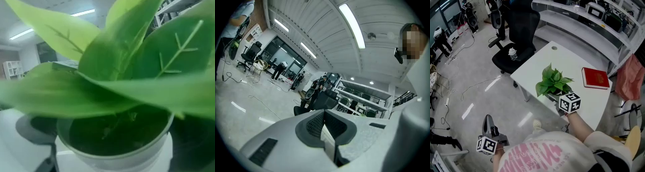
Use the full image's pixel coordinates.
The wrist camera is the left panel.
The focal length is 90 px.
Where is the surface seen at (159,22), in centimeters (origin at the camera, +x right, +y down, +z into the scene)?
(90.0, -102.4, 118.7)

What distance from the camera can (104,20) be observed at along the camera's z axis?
12.540 ft

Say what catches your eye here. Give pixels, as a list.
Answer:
- small white pot [116, 158]

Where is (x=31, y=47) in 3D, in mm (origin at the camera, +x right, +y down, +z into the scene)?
(-3997, -1708, 3859)

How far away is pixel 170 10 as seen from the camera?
1.00 metres

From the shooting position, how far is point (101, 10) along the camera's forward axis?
3.03 meters

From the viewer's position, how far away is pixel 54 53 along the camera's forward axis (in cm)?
434.5

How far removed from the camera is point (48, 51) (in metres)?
4.24

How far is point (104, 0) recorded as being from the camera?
2.31 m

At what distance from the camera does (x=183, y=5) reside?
0.83 m

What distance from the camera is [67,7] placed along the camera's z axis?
2.21 m
